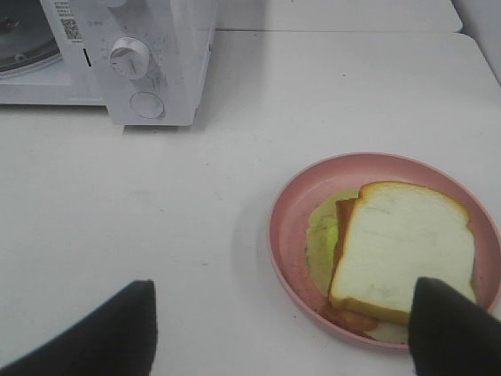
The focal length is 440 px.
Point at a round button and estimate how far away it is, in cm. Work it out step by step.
Position in the image: (146, 104)
Opposite edges: (130, 105), (163, 105)
Size in the image = 163 - 130 = 33 px
Real size ≈ 3.6 cm
Distance = focal length × real size / size in the image = 440 × 3.6 / 33 = 48.0 cm
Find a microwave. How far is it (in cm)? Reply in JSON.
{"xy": [130, 57], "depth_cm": 42.8}
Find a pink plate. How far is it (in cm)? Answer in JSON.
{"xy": [351, 170], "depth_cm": 46.6}
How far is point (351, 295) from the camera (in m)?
0.33
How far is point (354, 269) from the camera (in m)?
0.35
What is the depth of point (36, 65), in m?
0.51
